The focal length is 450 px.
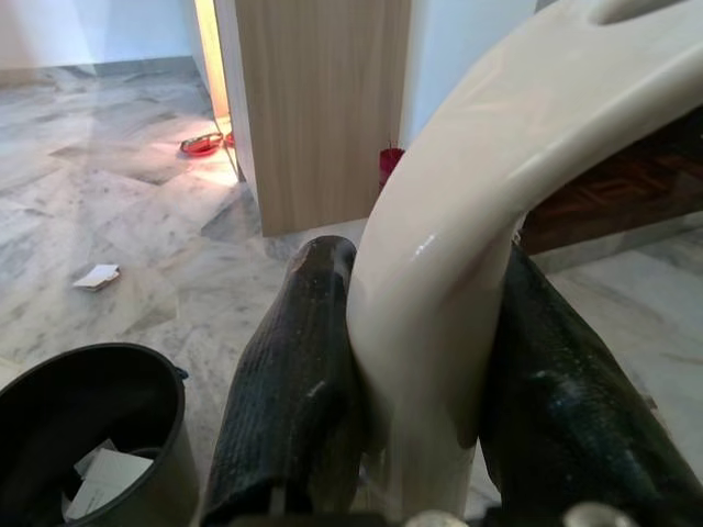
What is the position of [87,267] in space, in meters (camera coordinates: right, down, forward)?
(-0.755, 0.024, 1.265)

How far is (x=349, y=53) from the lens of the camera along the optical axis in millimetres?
1157

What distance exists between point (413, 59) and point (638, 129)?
1252mm

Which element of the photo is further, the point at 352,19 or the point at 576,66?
the point at 352,19

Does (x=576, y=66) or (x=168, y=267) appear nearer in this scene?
(x=576, y=66)

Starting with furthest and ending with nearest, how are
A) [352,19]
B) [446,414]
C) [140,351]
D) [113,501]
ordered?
1. [352,19]
2. [140,351]
3. [113,501]
4. [446,414]

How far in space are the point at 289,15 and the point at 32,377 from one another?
921mm

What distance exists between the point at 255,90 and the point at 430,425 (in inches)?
46.50

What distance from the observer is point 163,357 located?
28.49 inches

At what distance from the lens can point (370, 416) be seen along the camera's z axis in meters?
0.067

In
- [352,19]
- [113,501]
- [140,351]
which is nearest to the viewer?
[113,501]

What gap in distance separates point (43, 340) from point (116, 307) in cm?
17.1

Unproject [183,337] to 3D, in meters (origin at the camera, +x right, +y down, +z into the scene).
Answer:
(-0.404, 0.190, 1.071)

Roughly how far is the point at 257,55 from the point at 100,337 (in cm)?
78.4

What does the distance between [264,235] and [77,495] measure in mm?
807

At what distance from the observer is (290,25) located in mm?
1069

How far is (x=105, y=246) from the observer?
1.342 meters

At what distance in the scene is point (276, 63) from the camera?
1.107 m

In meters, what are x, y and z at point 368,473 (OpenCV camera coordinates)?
(0.003, 0.036, 0.075)

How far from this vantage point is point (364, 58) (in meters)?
1.179

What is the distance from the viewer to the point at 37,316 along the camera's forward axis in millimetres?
1114

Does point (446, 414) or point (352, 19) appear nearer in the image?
point (446, 414)

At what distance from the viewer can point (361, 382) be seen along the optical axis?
2.51 inches
